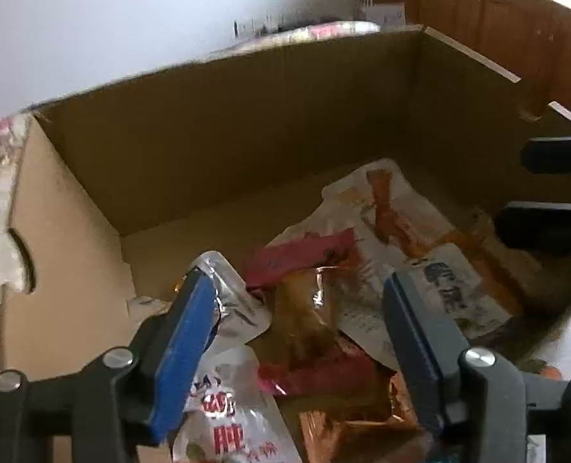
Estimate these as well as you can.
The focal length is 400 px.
front-most of the spot at <528, 366>, the spot at <427, 391> ... the spot at <427, 391>
the spot at <102, 402> observed depth ... 67 mm
depth of the spot at <383, 366> ... 213 mm
depth offset the spot at <470, 222> relative to the spot at <321, 454> ... 109 mm
depth of the spot at <534, 52> ... 1135 mm
